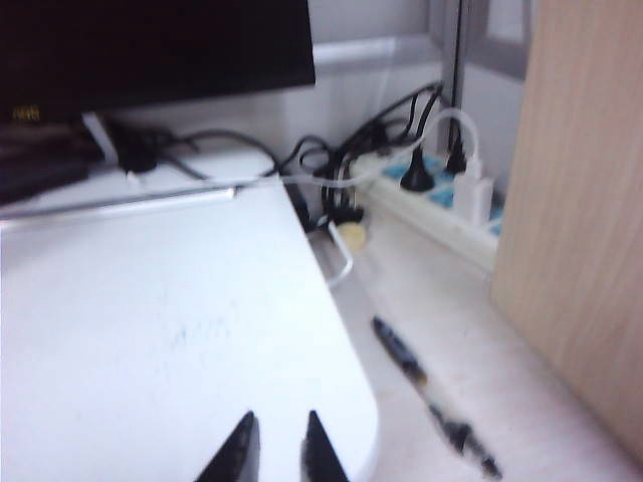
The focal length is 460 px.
### How far from the camera would you say the pen at column 432, row 402 is?
29.2cm.

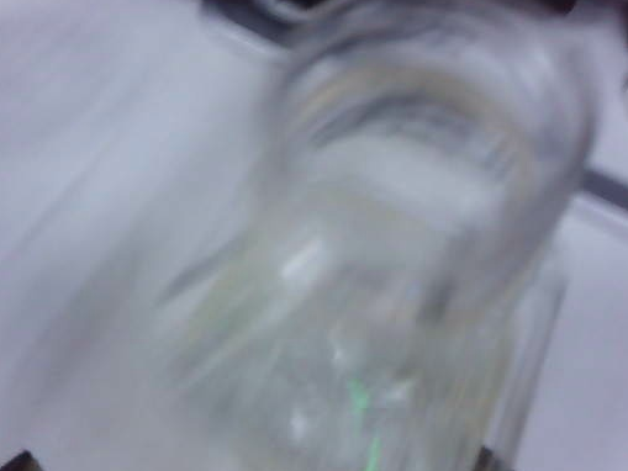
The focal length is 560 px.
### How far from the camera would you say the blurred bottle at column 406, row 266 is?
21.6cm.

